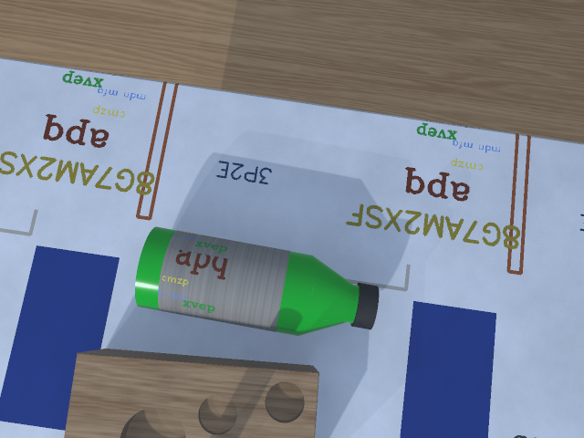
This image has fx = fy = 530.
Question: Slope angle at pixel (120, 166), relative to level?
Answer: 0°

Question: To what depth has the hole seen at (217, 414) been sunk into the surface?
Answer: 6 mm

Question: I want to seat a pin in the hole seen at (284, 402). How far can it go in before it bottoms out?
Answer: 10 mm

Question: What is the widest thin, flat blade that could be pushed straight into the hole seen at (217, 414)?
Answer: 23 mm

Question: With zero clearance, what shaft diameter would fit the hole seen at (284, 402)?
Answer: 24 mm

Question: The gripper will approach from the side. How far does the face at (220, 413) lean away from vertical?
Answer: 90°

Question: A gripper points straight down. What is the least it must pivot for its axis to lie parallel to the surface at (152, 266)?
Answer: 87°

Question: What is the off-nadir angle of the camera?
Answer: 11°

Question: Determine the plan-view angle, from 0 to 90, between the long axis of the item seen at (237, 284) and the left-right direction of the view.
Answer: 10°

